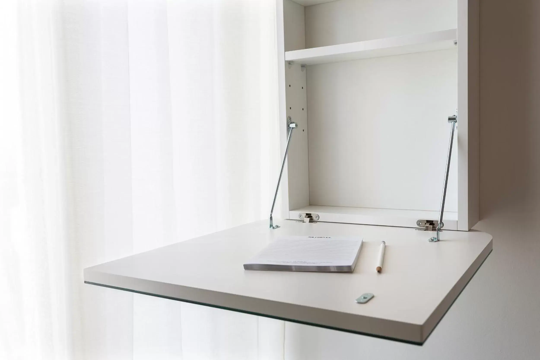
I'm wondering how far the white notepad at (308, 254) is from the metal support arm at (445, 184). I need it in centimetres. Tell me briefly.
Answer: Approximately 28.3 cm.
